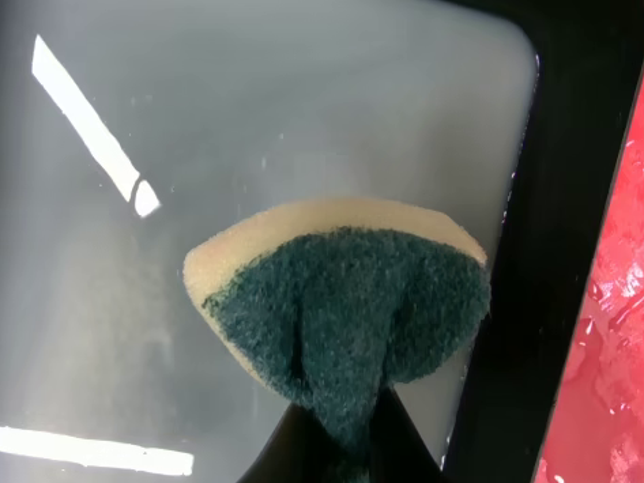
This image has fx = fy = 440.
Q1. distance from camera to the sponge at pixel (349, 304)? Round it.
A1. ~8 cm.

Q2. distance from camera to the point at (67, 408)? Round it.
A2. ~15 cm.

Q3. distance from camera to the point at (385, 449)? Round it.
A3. ~6 cm.

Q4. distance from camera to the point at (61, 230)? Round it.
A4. ~14 cm.

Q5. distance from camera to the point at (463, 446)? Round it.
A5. ~15 cm.

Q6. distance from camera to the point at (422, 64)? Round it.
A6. ~14 cm.

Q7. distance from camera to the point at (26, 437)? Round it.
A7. ~15 cm.

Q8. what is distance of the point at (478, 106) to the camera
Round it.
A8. ~15 cm.

